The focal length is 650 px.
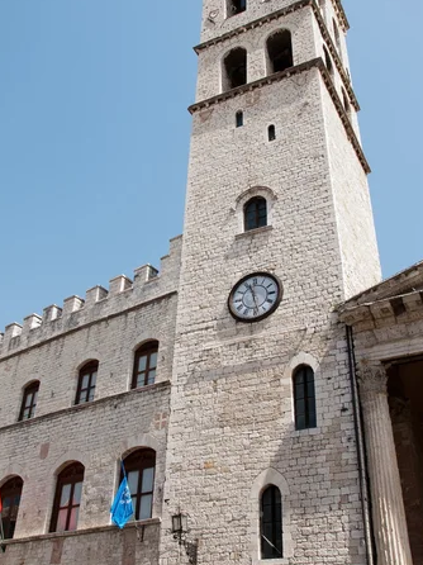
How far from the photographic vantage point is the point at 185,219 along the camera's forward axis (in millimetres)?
18435

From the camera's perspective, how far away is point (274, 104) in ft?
63.0

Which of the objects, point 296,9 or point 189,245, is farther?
point 296,9

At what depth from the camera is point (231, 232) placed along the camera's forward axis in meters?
17.3

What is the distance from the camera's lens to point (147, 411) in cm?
1605

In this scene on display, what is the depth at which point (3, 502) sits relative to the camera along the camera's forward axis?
18084 mm

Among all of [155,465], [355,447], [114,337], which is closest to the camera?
[355,447]

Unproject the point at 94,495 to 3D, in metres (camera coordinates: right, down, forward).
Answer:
(-2.89, 5.25, 15.86)

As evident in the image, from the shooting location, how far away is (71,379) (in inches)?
739

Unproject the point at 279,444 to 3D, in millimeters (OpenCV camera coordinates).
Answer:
(1395, 3327, 13340)

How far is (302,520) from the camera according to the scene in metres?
12.3

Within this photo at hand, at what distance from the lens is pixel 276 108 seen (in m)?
19.1

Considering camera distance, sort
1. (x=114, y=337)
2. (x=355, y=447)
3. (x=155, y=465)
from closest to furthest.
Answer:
(x=355, y=447) < (x=155, y=465) < (x=114, y=337)

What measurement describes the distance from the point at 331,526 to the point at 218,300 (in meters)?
6.16

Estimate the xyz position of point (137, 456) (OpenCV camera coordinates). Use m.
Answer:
(-1.82, 4.28, 15.83)

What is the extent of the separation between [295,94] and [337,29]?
7972 millimetres

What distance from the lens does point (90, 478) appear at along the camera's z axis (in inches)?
636

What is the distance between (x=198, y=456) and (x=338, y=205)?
718 cm

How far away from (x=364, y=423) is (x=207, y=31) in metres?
16.0

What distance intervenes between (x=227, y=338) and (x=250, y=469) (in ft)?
10.7

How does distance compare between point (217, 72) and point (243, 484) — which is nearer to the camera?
point (243, 484)

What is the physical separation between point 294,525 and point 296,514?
7.5 inches

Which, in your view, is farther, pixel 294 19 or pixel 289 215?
pixel 294 19
